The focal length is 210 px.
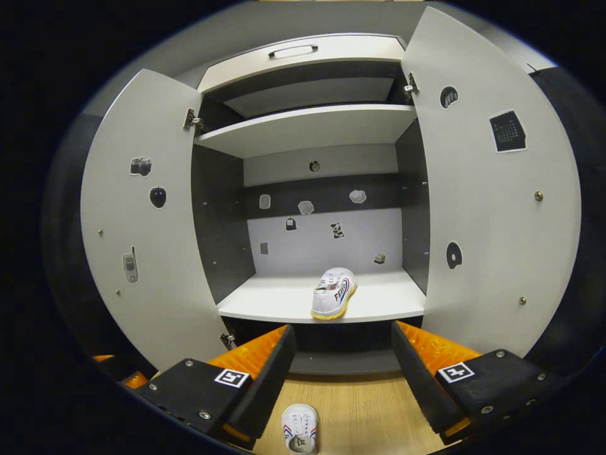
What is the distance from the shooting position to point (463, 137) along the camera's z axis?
0.16m

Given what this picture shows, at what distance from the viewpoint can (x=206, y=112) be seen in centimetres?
40.8

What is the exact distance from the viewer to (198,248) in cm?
42.4

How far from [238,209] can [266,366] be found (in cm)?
58.6

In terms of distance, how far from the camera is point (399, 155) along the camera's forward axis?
0.49 metres

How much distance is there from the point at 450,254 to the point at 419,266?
20.5cm

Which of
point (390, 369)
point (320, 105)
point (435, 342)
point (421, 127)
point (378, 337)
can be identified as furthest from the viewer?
point (320, 105)

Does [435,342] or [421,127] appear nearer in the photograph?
[435,342]

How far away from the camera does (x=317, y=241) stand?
63.2 cm

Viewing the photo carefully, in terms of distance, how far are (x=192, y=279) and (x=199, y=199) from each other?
210mm

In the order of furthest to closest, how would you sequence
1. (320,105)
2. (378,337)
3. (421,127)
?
(320,105), (378,337), (421,127)

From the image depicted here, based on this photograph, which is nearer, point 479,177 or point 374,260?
point 479,177

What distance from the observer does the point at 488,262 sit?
13.8 cm

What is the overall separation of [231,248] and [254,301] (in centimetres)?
19.5

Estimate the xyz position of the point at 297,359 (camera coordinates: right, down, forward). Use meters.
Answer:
(-0.034, 0.402, 0.433)

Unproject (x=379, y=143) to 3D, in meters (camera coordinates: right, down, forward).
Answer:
(0.228, -0.304, 0.547)

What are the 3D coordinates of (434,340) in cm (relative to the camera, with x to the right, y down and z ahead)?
(8.1, 8.4, 8.8)

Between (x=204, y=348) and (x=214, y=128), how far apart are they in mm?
641

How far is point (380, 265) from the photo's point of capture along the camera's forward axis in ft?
1.97

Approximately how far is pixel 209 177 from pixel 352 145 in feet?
1.43

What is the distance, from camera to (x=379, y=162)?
1.829 feet

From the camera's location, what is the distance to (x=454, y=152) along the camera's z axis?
187 millimetres

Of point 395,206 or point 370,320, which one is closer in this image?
point 370,320
